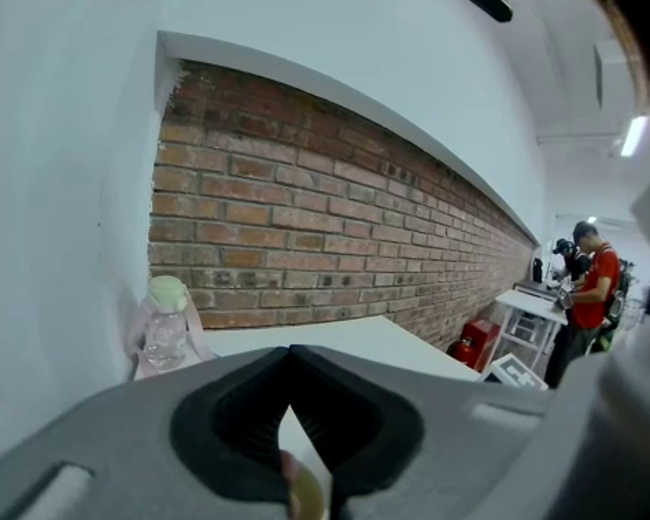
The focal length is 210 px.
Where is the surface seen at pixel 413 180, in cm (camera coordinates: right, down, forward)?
(36.4, -31.5, 79.1)

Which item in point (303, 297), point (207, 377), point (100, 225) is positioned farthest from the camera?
point (303, 297)

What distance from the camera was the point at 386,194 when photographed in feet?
2.373

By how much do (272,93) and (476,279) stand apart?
168.2 centimetres

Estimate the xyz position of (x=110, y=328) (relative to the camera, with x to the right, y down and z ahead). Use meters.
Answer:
(-0.347, 0.123, 0.226)

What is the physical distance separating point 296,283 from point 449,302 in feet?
3.443

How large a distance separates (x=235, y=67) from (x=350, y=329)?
805 millimetres

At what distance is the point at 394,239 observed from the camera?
0.793 metres

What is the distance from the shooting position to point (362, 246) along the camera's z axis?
2.337 feet

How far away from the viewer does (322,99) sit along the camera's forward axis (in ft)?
1.698

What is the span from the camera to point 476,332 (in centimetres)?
139.6

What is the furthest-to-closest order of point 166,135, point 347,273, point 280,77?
point 347,273, point 280,77, point 166,135

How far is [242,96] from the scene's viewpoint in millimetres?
403

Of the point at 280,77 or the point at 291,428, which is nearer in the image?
the point at 291,428

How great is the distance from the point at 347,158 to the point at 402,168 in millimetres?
268

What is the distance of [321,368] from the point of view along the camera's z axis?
0.285 feet

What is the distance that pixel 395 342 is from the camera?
2.137 feet

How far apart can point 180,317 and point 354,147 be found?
662mm

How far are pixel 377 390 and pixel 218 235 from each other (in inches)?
19.23

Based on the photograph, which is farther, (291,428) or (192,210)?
(192,210)

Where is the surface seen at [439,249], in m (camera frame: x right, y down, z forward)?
(0.574, -0.050, 0.997)

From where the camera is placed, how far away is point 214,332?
48.7 centimetres

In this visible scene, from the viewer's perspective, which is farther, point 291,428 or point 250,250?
point 250,250
